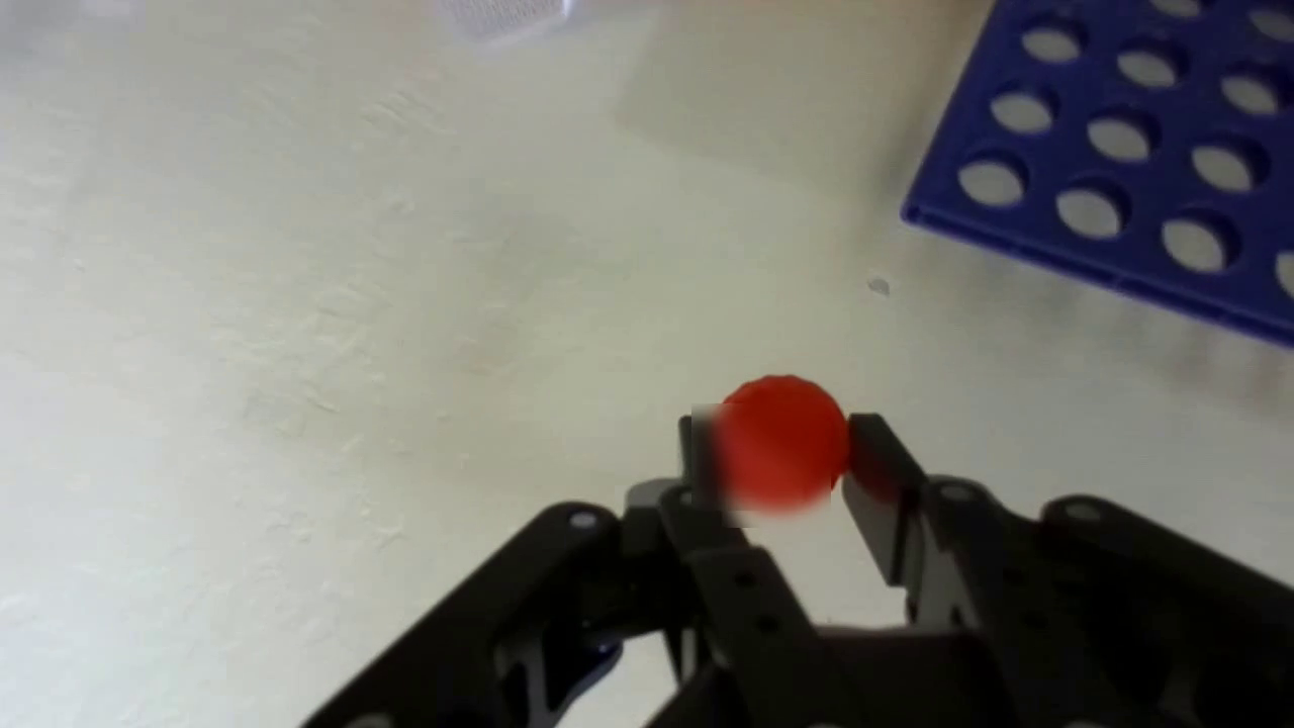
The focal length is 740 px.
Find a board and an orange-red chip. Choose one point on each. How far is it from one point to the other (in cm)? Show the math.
Board: pixel (1159, 188), depth ≈ 25.4 cm
Orange-red chip: pixel (783, 434), depth ≈ 15.5 cm
Difference in the image plane ≈ 16.4 cm
Depth difference = 25.4 − 15.5 = 9.9 cm
Straight-line distance = √(difference in the image plane² + depth difference²) = √(16.4² + 9.9²) = 19.2 cm
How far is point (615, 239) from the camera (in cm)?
41.5
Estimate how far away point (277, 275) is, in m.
0.422
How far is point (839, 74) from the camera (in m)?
0.426
